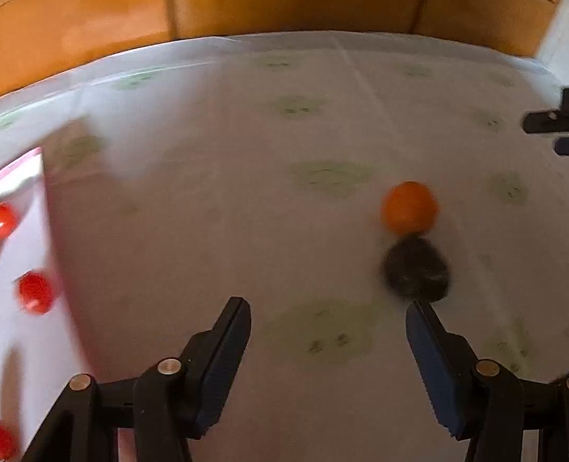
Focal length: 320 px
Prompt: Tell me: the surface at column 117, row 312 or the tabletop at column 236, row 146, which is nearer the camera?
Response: surface at column 117, row 312

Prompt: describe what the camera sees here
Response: Two small round objects, one orange and one dark, sit next to each other on a pale surface with a faded leaf pattern, with black gripper fingers at the bottom and part of a light item with red spots at the left.

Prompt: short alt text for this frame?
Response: Gripper above round objects on patterned surface

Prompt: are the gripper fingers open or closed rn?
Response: They're open, with a wide gap between them.

